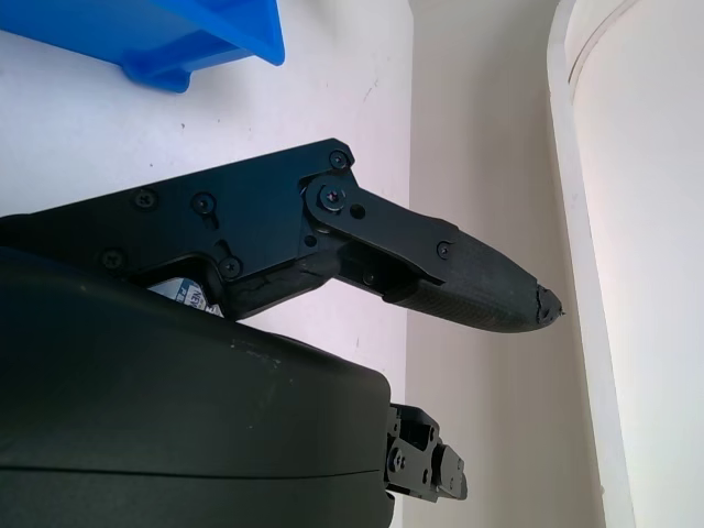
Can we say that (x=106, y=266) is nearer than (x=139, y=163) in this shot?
Yes

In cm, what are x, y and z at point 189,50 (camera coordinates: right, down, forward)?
(-8.3, -10.4, 20.8)

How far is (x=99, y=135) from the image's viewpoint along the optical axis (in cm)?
20.8

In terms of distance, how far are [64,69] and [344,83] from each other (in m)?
0.364

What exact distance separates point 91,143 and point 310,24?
30.9 cm

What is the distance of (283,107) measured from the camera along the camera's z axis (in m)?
0.374

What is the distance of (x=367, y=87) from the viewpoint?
1.940 feet

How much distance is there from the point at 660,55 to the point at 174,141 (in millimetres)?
696

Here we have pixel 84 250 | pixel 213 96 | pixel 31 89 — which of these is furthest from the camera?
pixel 213 96

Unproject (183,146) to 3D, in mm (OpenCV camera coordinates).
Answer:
(-107, -71, 259)

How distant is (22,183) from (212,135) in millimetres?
129

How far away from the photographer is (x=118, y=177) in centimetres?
21.5

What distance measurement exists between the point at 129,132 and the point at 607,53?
0.703 meters

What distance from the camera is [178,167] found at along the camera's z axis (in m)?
0.255

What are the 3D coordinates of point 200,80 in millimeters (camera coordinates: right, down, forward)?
(-104, -119, 278)

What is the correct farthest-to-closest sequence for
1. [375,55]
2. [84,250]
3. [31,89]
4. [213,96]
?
[375,55] → [213,96] → [31,89] → [84,250]

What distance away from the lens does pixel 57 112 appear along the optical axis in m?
0.190

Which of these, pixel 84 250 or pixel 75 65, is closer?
pixel 84 250

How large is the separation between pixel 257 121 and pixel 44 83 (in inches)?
6.46

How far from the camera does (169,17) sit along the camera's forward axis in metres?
0.186

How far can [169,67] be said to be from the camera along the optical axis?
0.710 feet

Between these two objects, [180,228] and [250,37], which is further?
[250,37]

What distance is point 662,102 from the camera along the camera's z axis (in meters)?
0.606
